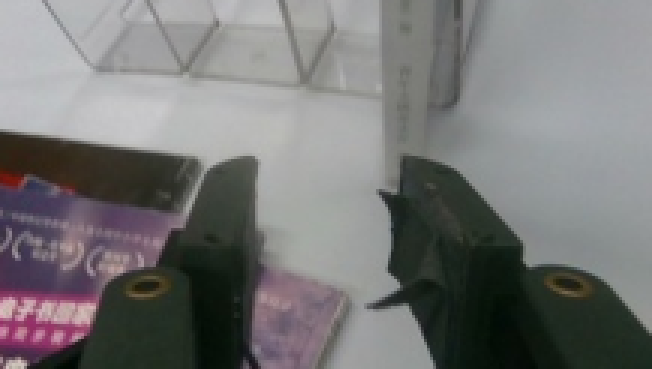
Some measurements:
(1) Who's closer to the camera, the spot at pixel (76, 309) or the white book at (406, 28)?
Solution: the white book at (406, 28)
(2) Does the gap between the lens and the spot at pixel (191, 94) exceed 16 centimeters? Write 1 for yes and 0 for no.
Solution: 1
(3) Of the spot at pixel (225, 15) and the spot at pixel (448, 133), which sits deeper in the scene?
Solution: the spot at pixel (225, 15)
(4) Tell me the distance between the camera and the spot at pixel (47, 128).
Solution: about 31.6 centimeters
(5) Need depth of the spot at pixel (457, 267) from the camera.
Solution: about 7.8 centimeters
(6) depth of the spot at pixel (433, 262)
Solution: about 8.6 centimeters
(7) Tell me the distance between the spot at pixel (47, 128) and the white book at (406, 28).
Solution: about 24.7 centimeters
